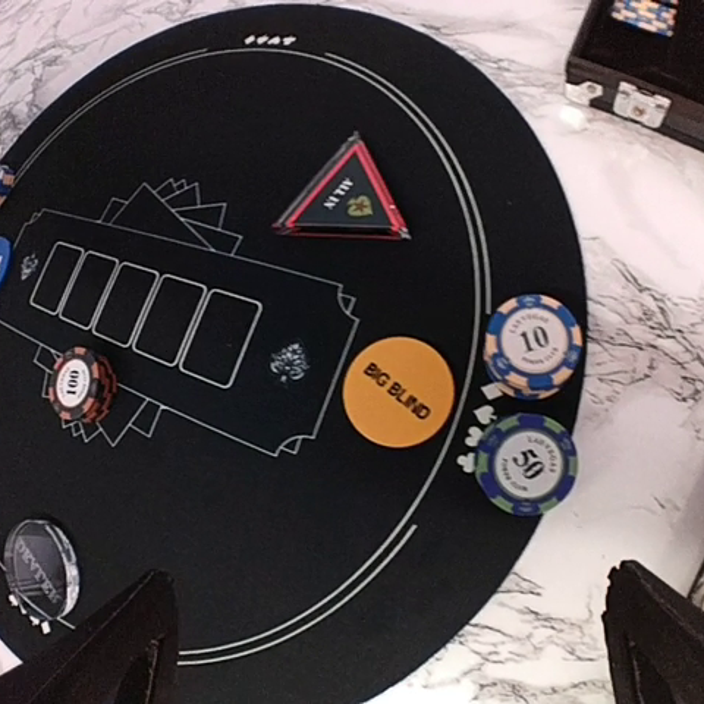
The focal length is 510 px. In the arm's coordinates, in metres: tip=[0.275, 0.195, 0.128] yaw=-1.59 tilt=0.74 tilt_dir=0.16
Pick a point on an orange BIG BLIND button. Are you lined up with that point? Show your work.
Orange BIG BLIND button: at (398, 392)
Going straight down, the gripper lands at: (434, 542)
Offset right in the image ≈ -0.015 m
Offset up in the image ≈ 0.065 m
Image right, in the arm's axes = (cos(yaw), sin(yaw)) = (cos(-1.59), sin(-1.59)) = (-0.019, -1.000)
Image up, in the arm's axes = (-sin(yaw), cos(yaw)) = (1.000, -0.019)
Move = offset right · image right + offset up · image up = -0.015 · (-0.019, -1.000) + 0.065 · (1.000, -0.019) = (0.065, 0.014) m
Target = tip + move = (0.275, 0.195) + (0.065, 0.014) = (0.340, 0.209) m
Length of the move = √(0.065² + 0.014²) = 0.066 m
Lined up (within 0.02 m)? 0.066 ≥ 0.02, so no
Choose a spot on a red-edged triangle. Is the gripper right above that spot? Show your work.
Red-edged triangle: at (346, 201)
Going straight down, the gripper lands at: (434, 542)
Offset right in the image ≈ -0.039 m
Offset up in the image ≈ 0.162 m
Image right, in the arm's axes = (cos(yaw), sin(yaw)) = (cos(-1.59), sin(-1.59)) = (-0.019, -1.000)
Image up, in the arm's axes = (-sin(yaw), cos(yaw)) = (1.000, -0.019)
Move = offset right · image right + offset up · image up = -0.039 · (-0.019, -1.000) + 0.162 · (1.000, -0.019) = (0.163, 0.036) m
Target = tip + move = (0.275, 0.195) + (0.163, 0.036) = (0.438, 0.231) m
Length of the move = √(0.163² + 0.036²) = 0.167 m
Lined up (within 0.02 m)? 0.167 ≥ 0.02, so no
